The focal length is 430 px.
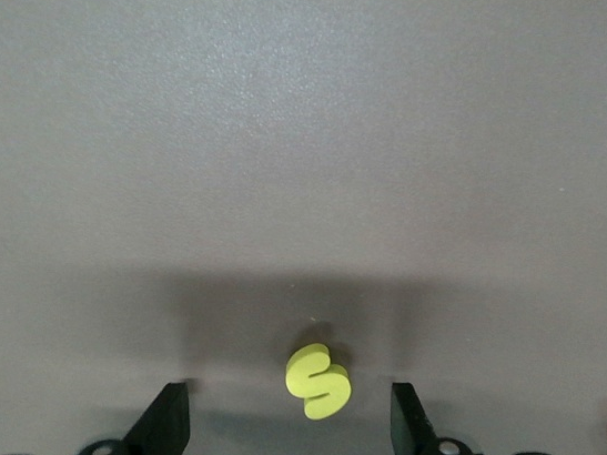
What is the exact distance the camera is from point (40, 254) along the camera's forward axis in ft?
0.49

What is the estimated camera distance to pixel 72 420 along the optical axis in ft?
0.52

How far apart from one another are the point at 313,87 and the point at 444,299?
0.09m

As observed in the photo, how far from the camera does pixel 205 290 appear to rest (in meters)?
0.15

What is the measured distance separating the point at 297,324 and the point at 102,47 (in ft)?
0.38

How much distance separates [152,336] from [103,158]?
2.56 inches

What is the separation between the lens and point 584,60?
15.3cm

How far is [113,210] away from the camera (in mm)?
151

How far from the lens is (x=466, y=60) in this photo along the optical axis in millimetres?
151

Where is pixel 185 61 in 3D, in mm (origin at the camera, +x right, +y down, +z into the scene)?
(-40, -56, 147)

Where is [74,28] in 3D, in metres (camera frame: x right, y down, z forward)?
(-0.075, -0.066, 0.144)

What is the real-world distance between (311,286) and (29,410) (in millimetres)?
112

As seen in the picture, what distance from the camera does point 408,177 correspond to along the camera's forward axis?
0.15 m

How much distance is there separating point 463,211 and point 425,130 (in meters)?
0.03

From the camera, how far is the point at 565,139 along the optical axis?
0.15 m

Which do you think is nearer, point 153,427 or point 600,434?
point 153,427

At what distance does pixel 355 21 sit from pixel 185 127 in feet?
0.23

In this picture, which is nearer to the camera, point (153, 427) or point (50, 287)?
point (153, 427)

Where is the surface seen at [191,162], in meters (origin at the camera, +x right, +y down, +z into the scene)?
(-0.039, -0.022, 0.150)

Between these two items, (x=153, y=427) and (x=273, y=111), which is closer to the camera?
(x=153, y=427)

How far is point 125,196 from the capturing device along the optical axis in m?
0.15
